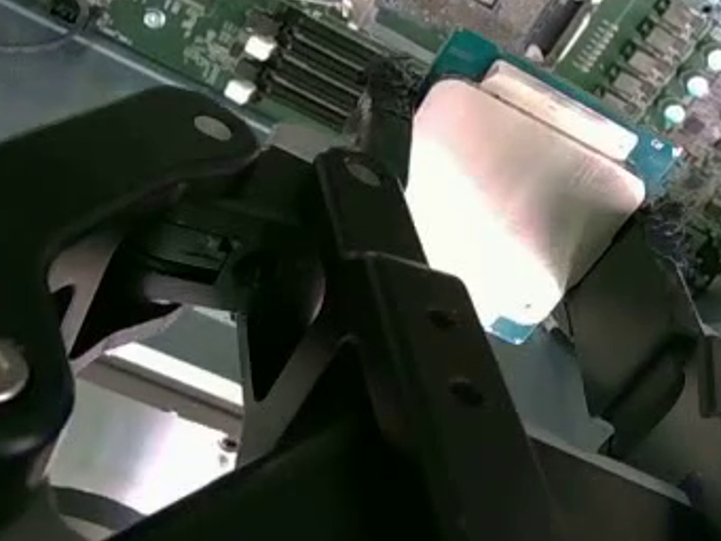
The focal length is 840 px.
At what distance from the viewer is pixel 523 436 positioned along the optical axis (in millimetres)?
75

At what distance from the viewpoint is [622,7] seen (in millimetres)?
298

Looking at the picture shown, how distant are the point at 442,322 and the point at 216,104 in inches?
1.76

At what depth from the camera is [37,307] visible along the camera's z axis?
0.07m

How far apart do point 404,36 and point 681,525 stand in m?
0.26

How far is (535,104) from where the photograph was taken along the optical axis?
0.14m

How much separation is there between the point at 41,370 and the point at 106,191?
0.086 ft

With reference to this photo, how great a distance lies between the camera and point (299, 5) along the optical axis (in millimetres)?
313

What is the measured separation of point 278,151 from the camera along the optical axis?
11.7 centimetres

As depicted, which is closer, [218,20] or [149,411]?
[218,20]

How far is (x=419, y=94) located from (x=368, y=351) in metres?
0.07

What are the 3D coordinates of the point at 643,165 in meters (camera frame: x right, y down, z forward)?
(0.049, -0.018, 0.141)

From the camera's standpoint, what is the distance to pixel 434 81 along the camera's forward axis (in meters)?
0.14

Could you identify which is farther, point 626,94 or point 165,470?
point 165,470

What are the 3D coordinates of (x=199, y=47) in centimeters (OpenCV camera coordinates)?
(-6.2, -8.7, 32.9)

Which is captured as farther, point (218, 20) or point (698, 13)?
point (218, 20)

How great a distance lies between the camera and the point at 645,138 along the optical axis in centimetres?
13.9

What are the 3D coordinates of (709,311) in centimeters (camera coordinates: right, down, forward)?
(14.9, 1.8, 34.8)

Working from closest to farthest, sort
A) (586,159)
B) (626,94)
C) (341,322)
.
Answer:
(341,322)
(586,159)
(626,94)

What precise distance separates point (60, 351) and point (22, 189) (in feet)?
0.07

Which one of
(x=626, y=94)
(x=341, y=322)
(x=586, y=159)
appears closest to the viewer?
(x=341, y=322)

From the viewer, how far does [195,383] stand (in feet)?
0.74
